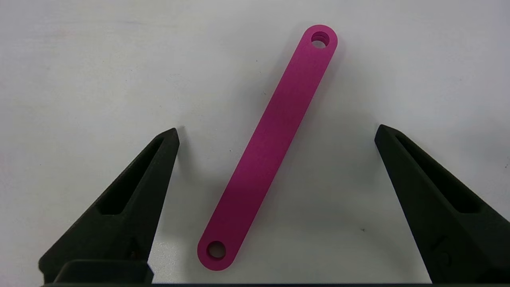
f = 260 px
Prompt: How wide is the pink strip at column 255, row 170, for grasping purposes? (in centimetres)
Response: 1.8 centimetres

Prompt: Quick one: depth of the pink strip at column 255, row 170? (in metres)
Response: 0.120 metres

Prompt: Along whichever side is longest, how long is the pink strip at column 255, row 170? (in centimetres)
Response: 12.8 centimetres

